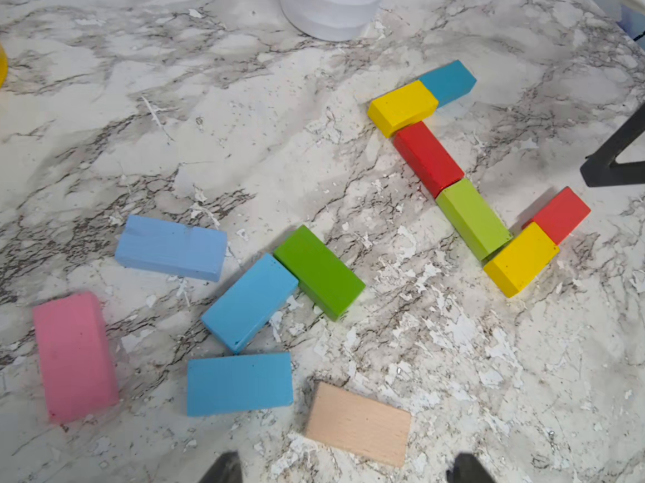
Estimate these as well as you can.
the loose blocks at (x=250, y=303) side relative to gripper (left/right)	Left.
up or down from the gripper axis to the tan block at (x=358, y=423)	Down.
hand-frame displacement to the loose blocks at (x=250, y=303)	Left 5.7 cm, down 4.1 cm and forward 13.2 cm.
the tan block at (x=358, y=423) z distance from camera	21.8 cm.
